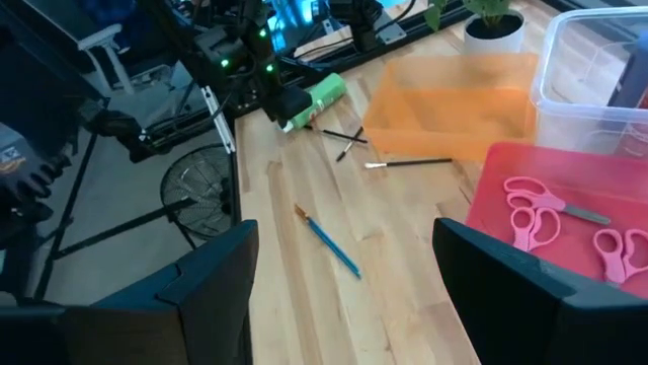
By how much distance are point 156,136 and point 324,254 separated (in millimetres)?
574

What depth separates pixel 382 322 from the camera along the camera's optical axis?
0.425 meters

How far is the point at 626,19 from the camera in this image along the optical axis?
1.344ft

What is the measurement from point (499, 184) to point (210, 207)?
119.6cm

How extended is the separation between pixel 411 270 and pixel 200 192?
3.599 feet

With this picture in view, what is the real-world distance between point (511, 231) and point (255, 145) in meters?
0.506

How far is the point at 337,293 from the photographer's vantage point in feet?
1.531

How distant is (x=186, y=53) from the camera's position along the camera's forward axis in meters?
0.659

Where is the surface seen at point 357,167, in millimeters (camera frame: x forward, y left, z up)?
(590, -64, 23)

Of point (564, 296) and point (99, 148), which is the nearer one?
point (564, 296)

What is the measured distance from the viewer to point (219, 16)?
19.27 inches

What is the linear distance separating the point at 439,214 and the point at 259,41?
380 millimetres

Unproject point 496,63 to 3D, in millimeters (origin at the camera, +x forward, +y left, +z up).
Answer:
(571, -304, 204)

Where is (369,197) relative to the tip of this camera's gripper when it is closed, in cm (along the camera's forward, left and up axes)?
(43.6, -6.7, -0.8)

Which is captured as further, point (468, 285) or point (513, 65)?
point (513, 65)

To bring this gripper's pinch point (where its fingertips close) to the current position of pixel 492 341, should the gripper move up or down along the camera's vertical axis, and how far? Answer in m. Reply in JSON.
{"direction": "down", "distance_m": 0.020}

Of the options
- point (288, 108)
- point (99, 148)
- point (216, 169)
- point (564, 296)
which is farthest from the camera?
point (99, 148)

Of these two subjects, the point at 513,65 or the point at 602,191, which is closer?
the point at 602,191

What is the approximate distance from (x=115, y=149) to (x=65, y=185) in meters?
0.447

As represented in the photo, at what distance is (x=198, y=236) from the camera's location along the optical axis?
1503 millimetres

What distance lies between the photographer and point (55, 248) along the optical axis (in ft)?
6.829

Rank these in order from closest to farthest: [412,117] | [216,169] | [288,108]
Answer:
[288,108], [412,117], [216,169]

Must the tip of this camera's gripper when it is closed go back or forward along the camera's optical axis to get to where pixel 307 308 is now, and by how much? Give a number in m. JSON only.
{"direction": "forward", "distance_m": 0.359}

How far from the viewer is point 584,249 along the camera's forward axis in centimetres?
39.6

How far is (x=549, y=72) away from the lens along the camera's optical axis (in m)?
0.413

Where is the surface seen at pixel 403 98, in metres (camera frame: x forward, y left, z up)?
(0.655, -0.162, 0.162)

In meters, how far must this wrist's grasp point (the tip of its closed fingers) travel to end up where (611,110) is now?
0.374
